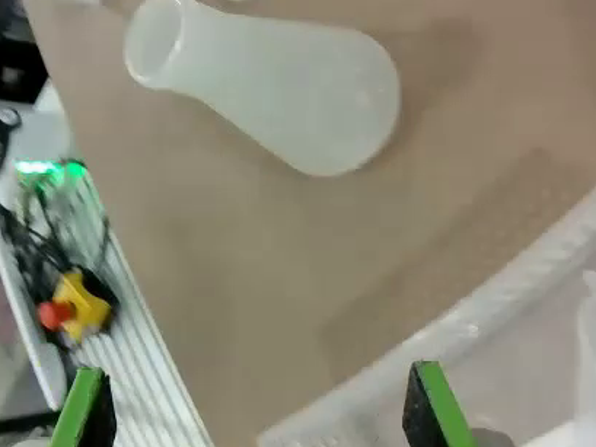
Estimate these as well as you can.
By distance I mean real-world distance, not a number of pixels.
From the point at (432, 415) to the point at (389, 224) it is 24 cm.
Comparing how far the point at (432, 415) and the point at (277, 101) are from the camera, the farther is the point at (277, 101).
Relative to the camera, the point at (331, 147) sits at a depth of 33 cm.
